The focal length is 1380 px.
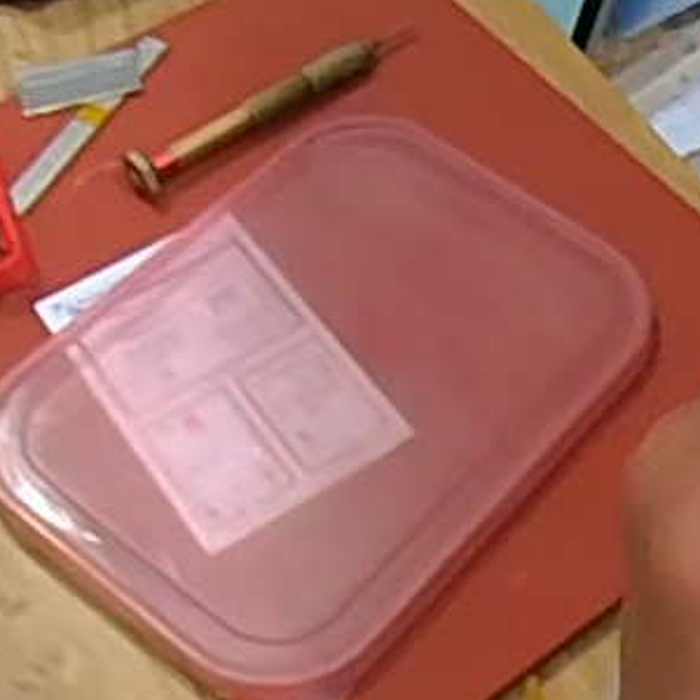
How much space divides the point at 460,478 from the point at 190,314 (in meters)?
0.093

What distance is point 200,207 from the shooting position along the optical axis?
423 mm

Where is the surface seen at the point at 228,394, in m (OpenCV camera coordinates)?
(-0.033, 0.012, 0.385)

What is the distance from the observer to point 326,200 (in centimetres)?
42.2

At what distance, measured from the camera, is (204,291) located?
404mm

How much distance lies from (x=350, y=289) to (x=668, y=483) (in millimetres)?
186

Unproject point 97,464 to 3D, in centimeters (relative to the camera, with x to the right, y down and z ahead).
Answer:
(-6.7, 3.1, 37.1)

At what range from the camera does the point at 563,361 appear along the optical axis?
0.382 m

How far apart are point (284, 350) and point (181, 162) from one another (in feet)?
0.247

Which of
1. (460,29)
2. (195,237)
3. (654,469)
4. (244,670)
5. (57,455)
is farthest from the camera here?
(460,29)

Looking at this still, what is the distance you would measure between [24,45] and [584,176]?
0.623 ft

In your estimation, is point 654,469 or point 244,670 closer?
point 654,469

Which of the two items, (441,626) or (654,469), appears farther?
(441,626)

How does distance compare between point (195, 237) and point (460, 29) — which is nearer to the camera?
point (195, 237)

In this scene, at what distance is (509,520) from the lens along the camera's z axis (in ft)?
1.171

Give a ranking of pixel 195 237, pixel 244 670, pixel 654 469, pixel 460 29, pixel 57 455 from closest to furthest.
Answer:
pixel 654 469
pixel 244 670
pixel 57 455
pixel 195 237
pixel 460 29

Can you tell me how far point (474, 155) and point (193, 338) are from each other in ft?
0.353

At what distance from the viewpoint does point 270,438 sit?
37.7cm

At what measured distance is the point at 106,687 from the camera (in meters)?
0.345

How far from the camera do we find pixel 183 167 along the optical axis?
0.431 meters

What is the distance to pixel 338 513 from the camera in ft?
1.188

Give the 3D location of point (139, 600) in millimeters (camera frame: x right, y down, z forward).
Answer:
(-52, 63, 347)

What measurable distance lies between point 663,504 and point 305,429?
16.4 centimetres
